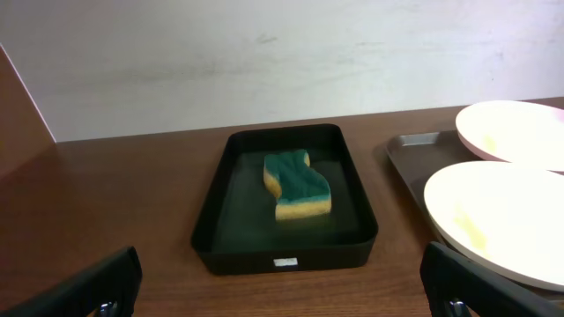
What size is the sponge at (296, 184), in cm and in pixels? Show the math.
Real size ≈ 8.3 cm
Endpoints: (267, 189), (325, 180)
Size in the image = √((325 − 267)² + (189 − 180)²) = 59 px
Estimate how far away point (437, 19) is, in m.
0.53
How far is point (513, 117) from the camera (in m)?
0.47
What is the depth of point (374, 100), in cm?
60.7
